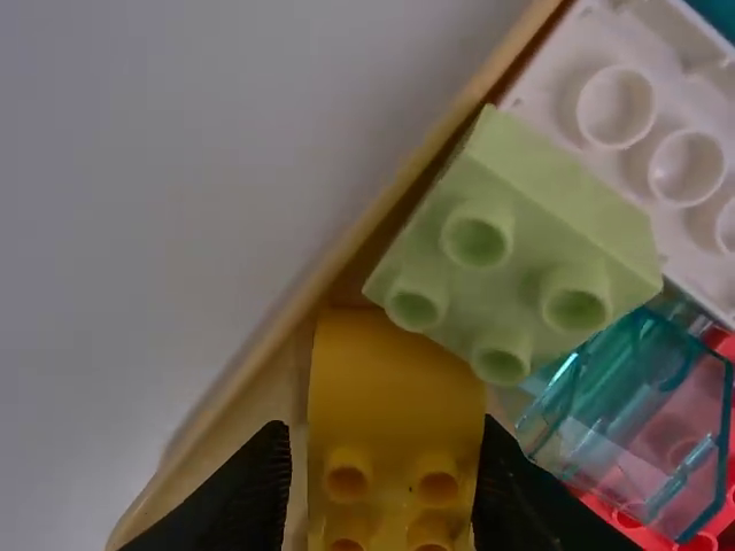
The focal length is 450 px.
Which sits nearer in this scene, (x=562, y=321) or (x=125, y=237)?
(x=562, y=321)

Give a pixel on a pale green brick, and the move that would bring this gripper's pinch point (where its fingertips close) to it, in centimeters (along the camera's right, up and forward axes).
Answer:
[517,246], offset (2.0, 3.9, -2.8)

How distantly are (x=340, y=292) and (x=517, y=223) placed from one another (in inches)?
1.73

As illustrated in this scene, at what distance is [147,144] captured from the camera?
0.10 meters

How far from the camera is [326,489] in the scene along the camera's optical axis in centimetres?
7.9

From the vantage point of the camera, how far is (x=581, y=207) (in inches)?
2.66

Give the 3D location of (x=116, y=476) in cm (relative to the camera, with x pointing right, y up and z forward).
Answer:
(-6.9, -5.2, 11.8)

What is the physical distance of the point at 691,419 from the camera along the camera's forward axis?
0.08m

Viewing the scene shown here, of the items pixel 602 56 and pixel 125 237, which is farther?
pixel 125 237

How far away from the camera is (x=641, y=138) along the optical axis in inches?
3.06

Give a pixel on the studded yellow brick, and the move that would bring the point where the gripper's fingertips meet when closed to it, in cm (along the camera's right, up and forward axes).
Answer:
(396,395), offset (0.3, 1.4, -1.4)

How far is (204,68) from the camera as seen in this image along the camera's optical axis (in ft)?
0.30

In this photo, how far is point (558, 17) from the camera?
8.0 centimetres

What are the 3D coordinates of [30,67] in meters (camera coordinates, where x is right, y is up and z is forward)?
(-0.072, 0.044, 0.092)

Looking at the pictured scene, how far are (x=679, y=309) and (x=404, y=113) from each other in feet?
0.22

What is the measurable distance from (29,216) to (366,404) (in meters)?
0.09

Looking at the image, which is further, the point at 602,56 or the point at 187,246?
the point at 187,246

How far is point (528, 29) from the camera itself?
3.17 inches

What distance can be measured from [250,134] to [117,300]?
51 mm
